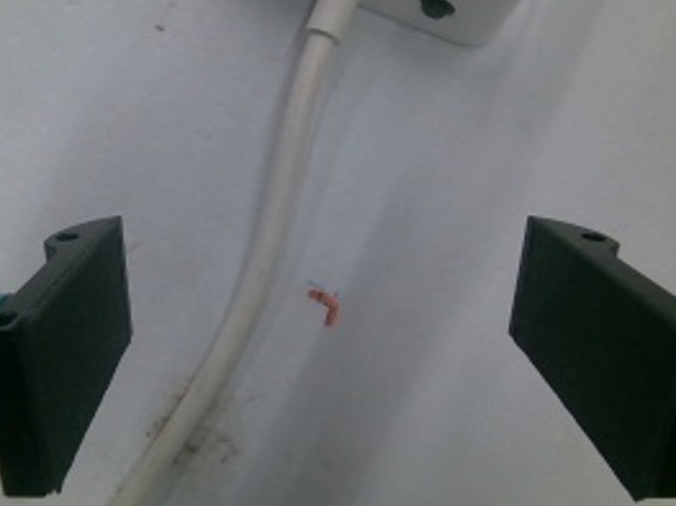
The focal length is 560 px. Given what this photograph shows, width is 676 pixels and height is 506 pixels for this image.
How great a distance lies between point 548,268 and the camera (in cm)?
10.4

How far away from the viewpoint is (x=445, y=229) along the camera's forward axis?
0.526 ft

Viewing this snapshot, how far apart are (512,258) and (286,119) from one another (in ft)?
0.241

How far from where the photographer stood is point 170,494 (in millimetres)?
155

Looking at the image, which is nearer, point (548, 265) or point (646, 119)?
point (548, 265)

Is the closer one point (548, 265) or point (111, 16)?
point (548, 265)

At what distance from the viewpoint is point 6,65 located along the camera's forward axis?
6.04 inches

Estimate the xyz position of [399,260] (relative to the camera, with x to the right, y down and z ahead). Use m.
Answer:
(0.017, 0.002, 0.159)

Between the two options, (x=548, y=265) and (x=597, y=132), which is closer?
(x=548, y=265)

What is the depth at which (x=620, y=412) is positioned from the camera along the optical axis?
0.086m

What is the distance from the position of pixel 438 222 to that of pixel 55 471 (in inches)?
4.56

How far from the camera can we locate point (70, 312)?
0.261 feet

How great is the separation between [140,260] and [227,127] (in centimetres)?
4.6

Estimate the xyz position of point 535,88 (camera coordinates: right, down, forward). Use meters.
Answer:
(0.054, -0.046, 0.162)

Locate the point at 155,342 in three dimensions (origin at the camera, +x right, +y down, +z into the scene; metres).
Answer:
(-0.052, 0.026, 0.155)

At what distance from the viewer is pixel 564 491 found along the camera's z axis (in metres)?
0.162

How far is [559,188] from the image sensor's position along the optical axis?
16.2 centimetres

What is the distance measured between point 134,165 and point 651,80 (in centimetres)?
14.7

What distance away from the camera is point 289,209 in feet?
0.507

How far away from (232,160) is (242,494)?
9.5cm

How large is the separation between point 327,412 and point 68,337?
9.3 centimetres
